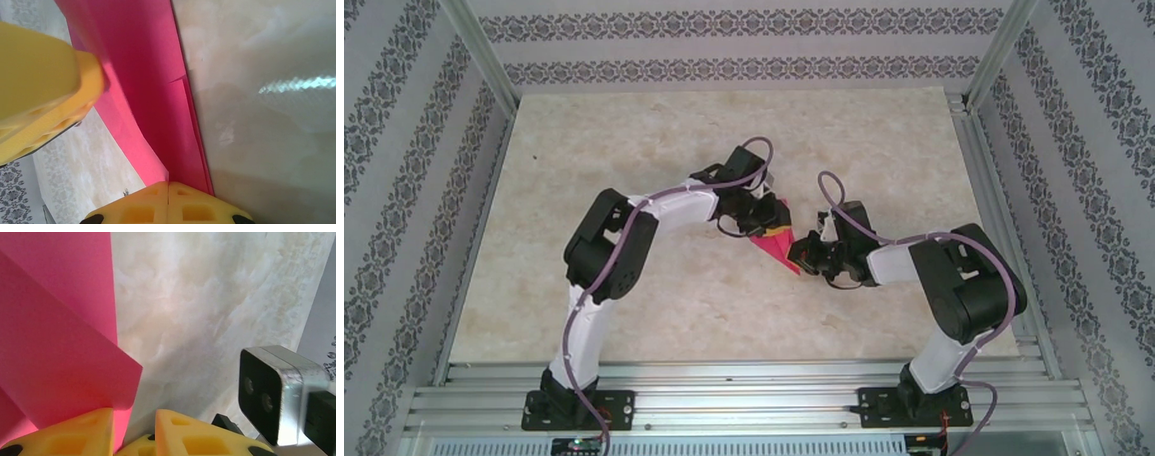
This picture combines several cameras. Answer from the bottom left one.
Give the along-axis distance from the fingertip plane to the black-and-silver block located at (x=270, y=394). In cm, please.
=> 1.7 centimeters
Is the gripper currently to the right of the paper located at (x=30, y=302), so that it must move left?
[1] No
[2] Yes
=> [2] Yes
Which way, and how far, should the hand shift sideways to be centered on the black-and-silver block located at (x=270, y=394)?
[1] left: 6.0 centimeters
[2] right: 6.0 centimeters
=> [2] right: 6.0 centimeters
